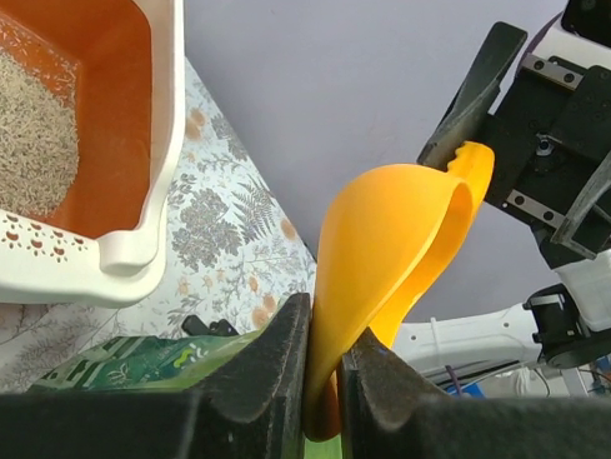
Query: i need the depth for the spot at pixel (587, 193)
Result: 0.230 m
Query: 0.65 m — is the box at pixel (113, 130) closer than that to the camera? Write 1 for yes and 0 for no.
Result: 1
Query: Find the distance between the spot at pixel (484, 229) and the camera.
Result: 0.842 m
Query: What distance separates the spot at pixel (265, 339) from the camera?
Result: 0.103 m
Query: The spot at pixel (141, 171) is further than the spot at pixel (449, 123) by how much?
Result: 0.189 m
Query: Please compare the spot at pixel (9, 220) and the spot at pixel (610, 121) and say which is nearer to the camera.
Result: the spot at pixel (610, 121)
